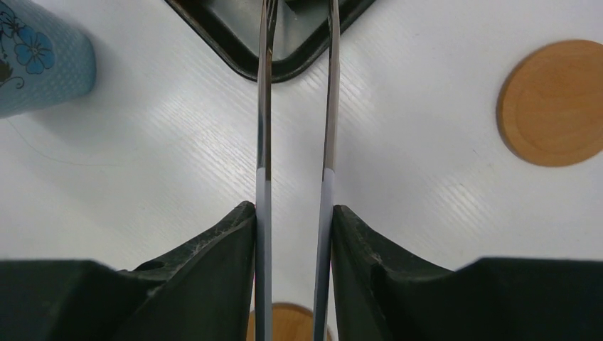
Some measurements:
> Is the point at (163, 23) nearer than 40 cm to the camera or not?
yep
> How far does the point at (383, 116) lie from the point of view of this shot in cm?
23.0 cm
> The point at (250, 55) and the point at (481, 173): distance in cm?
19.7 cm
